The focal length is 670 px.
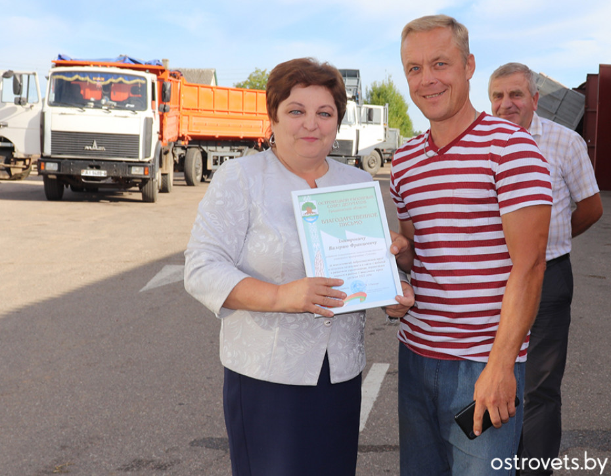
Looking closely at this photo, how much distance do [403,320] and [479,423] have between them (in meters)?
0.47

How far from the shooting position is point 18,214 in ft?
44.9

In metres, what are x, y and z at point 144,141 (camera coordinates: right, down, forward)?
(-3.75, -2.24, 15.58)

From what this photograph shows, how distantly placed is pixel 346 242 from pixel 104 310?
5035mm

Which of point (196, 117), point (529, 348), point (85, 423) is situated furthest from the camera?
point (196, 117)

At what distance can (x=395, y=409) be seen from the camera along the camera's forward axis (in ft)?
13.9

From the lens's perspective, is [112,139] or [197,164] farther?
[197,164]

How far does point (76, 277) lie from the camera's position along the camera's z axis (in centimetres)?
802

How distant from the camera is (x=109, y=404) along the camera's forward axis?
4281mm

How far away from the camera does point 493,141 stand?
204 centimetres

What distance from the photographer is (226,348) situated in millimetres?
2209

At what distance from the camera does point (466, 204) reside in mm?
2080

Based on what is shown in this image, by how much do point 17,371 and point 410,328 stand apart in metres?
3.65

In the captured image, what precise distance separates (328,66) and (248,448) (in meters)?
1.27

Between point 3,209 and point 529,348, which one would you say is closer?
point 529,348

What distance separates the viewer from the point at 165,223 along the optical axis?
1273cm

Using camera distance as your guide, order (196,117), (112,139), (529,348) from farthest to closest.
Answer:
1. (196,117)
2. (112,139)
3. (529,348)

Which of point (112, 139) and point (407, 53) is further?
point (112, 139)

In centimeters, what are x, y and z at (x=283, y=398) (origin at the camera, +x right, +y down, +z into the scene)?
(-7, 51, 212)

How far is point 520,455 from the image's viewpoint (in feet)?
7.41

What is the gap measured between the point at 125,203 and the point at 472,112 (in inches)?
587

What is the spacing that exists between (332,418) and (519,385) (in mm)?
604

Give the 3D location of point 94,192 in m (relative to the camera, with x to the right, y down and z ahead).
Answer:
(-6.00, -1.30, 19.02)
